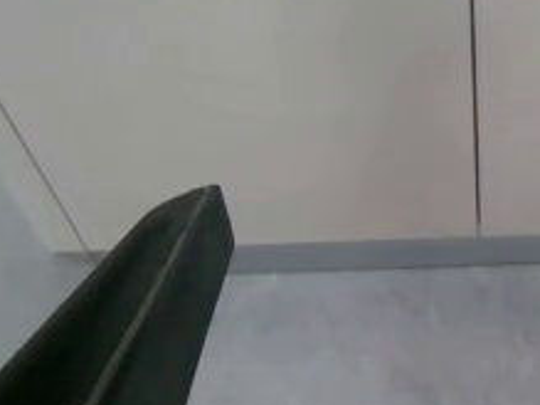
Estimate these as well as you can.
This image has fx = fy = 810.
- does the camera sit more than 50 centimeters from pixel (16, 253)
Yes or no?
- Yes
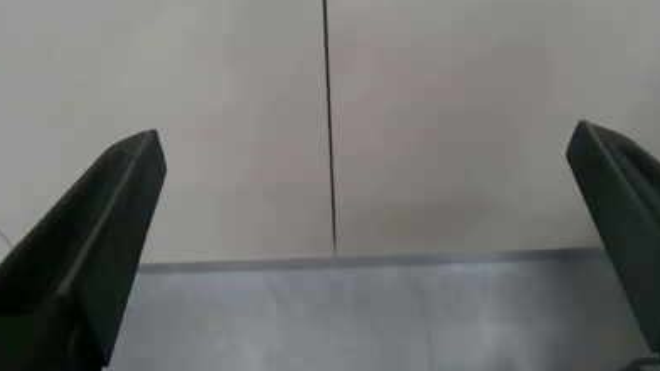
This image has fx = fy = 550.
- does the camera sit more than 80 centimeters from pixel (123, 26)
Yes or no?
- No
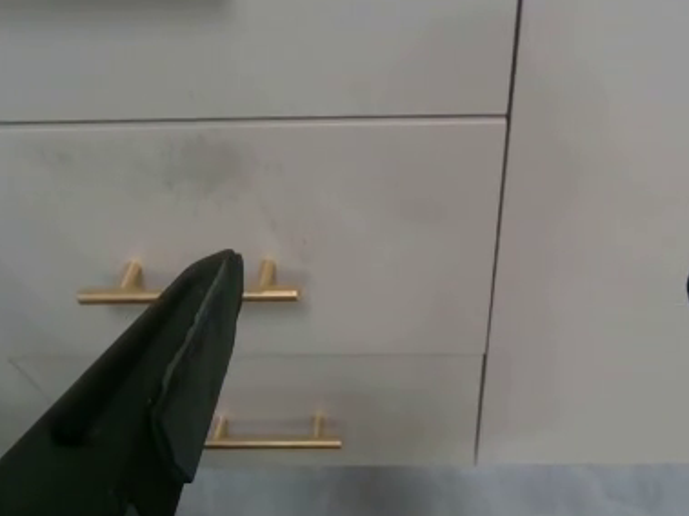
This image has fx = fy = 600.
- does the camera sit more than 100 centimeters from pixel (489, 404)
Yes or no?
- No
